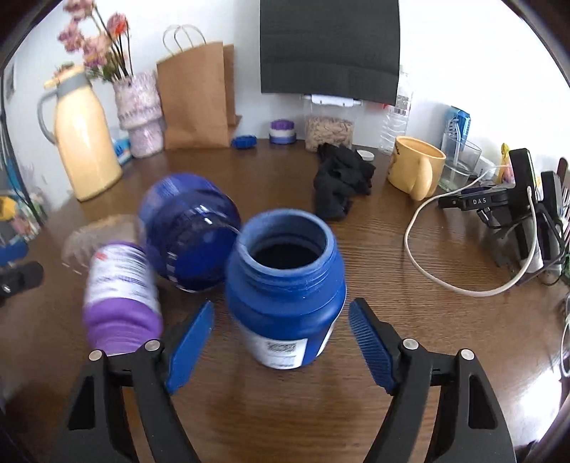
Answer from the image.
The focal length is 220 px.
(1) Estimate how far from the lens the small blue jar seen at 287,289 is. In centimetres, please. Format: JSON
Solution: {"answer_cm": 8.2}
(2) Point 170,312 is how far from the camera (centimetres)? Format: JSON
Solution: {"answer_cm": 16.9}
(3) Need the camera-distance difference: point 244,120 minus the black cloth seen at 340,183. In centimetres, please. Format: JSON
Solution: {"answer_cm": 21.6}
